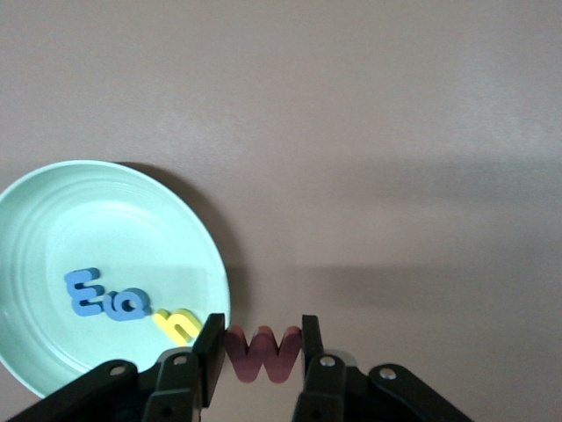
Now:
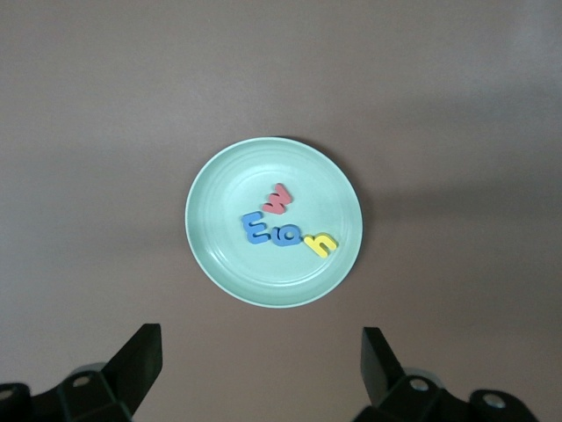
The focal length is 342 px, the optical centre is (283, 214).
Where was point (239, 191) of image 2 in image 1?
[68, 235]
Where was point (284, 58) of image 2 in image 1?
[143, 57]
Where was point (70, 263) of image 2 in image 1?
out of view
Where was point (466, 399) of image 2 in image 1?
on the gripper
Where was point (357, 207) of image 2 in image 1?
[224, 278]
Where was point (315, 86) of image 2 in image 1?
[184, 101]
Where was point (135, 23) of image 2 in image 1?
out of view
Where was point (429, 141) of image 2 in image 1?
[336, 194]
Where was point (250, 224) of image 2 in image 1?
[78, 286]
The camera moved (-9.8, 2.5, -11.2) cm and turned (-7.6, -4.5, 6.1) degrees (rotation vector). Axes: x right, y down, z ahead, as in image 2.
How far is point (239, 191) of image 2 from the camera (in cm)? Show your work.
Match in image 1: (68, 235)
Lens distortion: small
Corrected for the turn = (68, 235) rotated by (7.6, 4.5, -6.1) degrees = (105, 210)
Shift in x = 105 - 239 = -134 px
Pixels from centre = 105 - 283 = -178 px
Depth = (focal length * move right - pixels from centre * move ahead) / shift = (342 * (-9.8) - (-178) * (-11.2)) / (-134) = (-3351.6 - 1993.6) / (-134) = -5345.2 / (-134) = 39.9 cm
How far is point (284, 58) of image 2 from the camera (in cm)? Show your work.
Match in image 1: (143, 57)
Lens distortion: small
Corrected for the turn = (143, 57) rotated by (7.6, 4.5, -6.1) degrees = (146, 20)
Shift in x = 146 - 284 = -138 px
Pixels from centre = 146 - 283 = -137 px
Depth = (focal length * move right - pixels from centre * move ahead) / shift = (342 * (-9.8) - (-137) * (-11.2)) / (-138) = (-3351.6 - 1534.4) / (-138) = -4886 / (-138) = 35.4 cm
